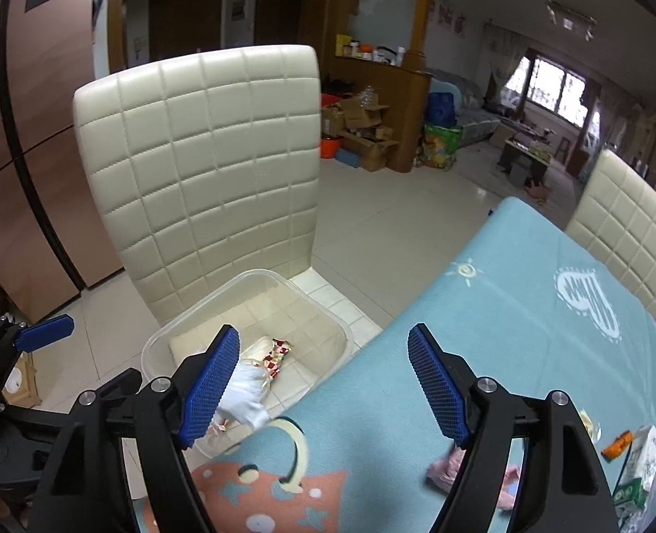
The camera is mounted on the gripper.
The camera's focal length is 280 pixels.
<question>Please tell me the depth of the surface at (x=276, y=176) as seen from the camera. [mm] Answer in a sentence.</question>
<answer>The surface at (x=276, y=176) has a depth from the camera of 457 millimeters.</answer>
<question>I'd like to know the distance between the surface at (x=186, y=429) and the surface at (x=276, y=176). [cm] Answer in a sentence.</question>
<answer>distance from the surface at (x=186, y=429) to the surface at (x=276, y=176) is roughly 44.7 centimeters</answer>
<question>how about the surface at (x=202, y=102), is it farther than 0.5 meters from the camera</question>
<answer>no</answer>
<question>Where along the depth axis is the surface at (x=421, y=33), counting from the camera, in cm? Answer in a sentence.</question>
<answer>The surface at (x=421, y=33) is at a depth of 141.1 centimeters.</answer>
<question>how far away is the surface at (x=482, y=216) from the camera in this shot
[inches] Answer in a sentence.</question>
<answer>The surface at (x=482, y=216) appears at a camera distance of 72.3 inches.</answer>
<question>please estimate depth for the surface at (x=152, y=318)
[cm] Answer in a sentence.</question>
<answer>In camera coordinates, the surface at (x=152, y=318) has a depth of 102.2 centimeters.</answer>
